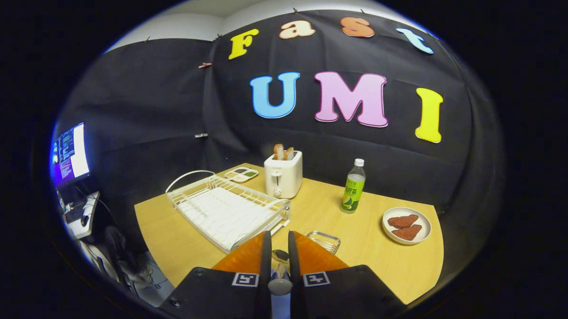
Taking point [319, 188] as the closer one, how much farther is point [193, 177] (millimeters)? Reply in plain English.
Answer:
Taking point [319, 188] as the reference, point [193, 177] is farther away by 349 millimetres.
Along the viewing direction, how far away is point [330, 264] (millimeters)? Reply in plain English.
Answer:
Point [330, 264] sits 72 millimetres from the camera.
Depth estimate for point [347, 124], please. (Unit: millimeters) Reply in plain English.
Answer:
Looking through the camera, point [347, 124] is about 664 millimetres away.
How far does point [232, 227] lie from the point of view of this shot (millimeters)? Reply in plain English.
Answer:
The range from the camera to point [232, 227] is 411 millimetres.
Camera distance of point [216, 127] (millimeters)? Reply in plain English.
Answer:
Relative to the camera, point [216, 127] sits at a depth of 1034 millimetres.
Distance between point [330, 264] and point [193, 177] please
(Unit: millimeters) Reply in plain English.
Answer:
A straight line from point [330, 264] to point [193, 177] would be 1184 millimetres long.
Camera-to-point [322, 187] range (millimeters)? Reply in plain English.
Answer:
As far as I can tell, point [322, 187] is 679 millimetres from the camera.
